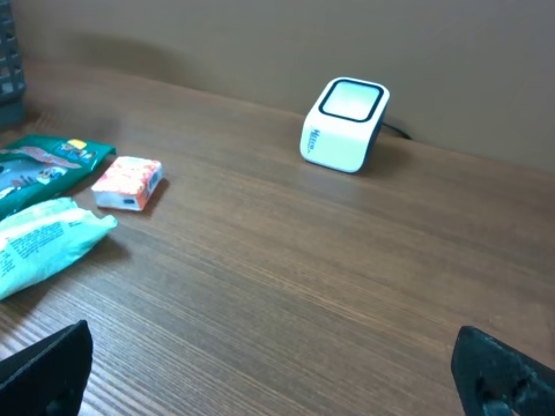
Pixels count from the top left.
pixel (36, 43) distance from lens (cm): 87
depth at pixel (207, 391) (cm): 25
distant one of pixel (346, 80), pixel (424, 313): pixel (346, 80)
